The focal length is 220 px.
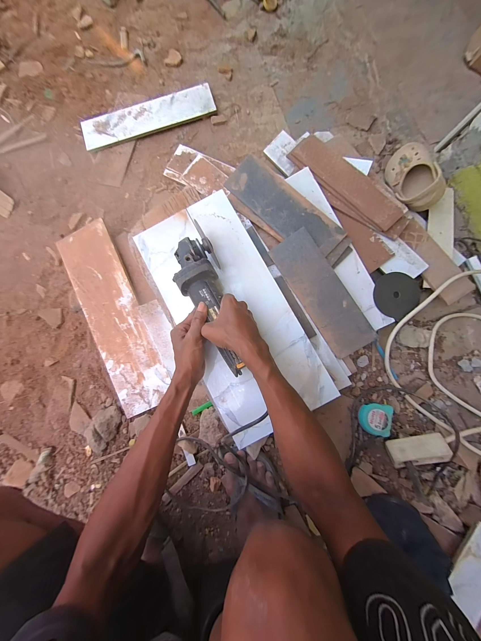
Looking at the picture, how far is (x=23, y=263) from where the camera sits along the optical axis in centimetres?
59.4

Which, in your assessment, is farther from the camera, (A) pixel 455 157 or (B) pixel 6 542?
(A) pixel 455 157

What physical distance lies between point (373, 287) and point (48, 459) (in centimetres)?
88.4

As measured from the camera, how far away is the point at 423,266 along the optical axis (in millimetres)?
487

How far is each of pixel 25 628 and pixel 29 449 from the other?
0.487 meters

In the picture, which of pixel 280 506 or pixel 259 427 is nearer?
pixel 259 427

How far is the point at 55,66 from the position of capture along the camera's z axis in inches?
25.98

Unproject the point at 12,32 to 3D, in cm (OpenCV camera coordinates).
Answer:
(-73.1, -92.2, 69.1)

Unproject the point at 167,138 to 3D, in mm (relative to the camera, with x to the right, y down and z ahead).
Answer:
(-212, -528, 626)

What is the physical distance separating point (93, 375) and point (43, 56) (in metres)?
0.992

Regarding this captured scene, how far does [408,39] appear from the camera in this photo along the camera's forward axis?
0.581m

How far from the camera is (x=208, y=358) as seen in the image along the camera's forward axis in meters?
0.441

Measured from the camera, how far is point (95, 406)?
0.556 metres

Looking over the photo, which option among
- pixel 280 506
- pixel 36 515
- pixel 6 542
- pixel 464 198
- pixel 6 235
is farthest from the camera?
pixel 6 235

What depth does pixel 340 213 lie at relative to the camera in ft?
1.699

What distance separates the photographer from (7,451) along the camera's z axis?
0.541 meters

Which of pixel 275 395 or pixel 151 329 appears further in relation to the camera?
pixel 151 329

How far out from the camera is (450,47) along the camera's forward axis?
57.5cm

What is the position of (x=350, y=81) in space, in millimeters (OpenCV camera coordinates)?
(303, -660, 595)

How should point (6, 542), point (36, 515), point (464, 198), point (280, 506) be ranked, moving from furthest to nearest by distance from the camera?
point (464, 198), point (280, 506), point (36, 515), point (6, 542)

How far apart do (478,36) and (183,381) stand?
3.501ft

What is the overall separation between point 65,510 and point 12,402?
0.303m

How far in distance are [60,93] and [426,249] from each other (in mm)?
1110
